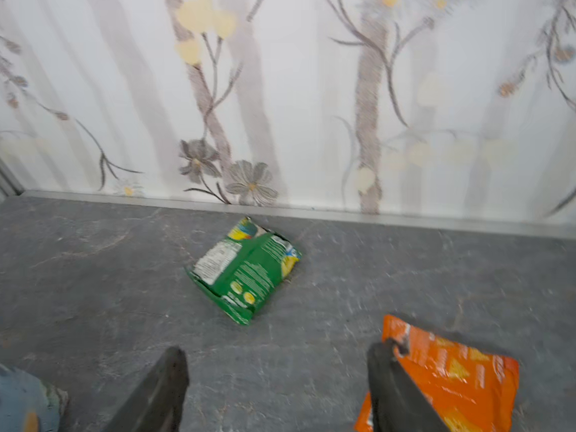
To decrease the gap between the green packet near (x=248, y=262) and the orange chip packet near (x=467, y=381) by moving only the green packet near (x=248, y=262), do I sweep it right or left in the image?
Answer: right
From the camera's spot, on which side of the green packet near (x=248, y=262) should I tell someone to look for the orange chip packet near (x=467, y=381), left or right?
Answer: right
